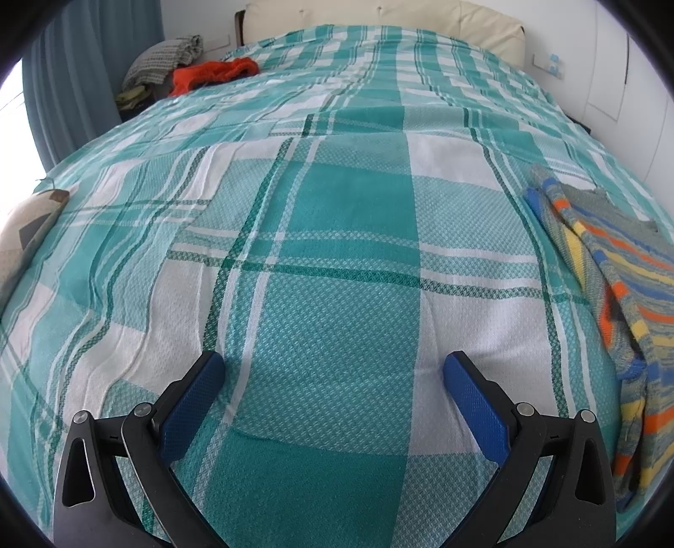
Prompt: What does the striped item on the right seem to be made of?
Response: It seems to be made of knitted fabric.

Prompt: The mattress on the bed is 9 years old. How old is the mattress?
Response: 9 years old

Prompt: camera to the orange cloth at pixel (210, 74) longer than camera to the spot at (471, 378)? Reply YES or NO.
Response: YES

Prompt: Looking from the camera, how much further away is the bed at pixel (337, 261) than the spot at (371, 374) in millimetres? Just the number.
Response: 30

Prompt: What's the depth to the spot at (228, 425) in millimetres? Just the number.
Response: 72

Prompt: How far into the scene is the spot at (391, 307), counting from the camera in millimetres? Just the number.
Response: 98

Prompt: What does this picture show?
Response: A gripper is held over a bed with a teal and white checked cover, with a striped knitted item on the right and some folded fabrics at the far left.

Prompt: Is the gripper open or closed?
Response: The gripper is open.

